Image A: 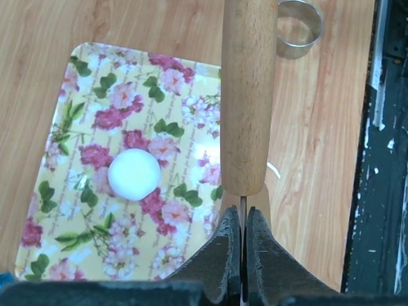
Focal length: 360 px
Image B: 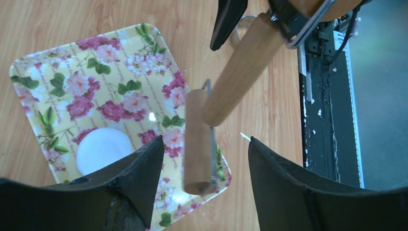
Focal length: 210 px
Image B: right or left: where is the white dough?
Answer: left
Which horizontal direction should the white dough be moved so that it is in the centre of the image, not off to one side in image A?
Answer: right
